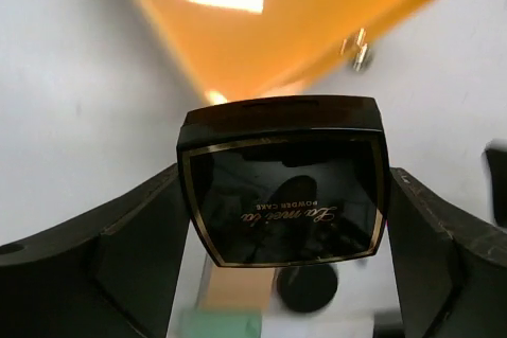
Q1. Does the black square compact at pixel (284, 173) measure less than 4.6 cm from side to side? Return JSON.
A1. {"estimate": false}

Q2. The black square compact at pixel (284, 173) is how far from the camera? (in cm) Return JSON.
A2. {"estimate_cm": 12.9}

